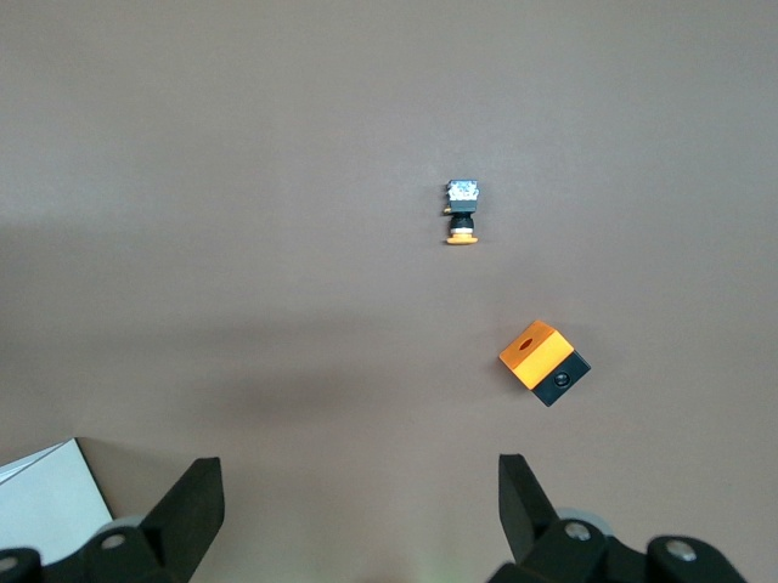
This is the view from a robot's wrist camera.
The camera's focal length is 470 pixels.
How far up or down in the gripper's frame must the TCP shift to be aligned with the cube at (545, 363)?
6.8 cm down
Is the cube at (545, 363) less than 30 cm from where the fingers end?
no
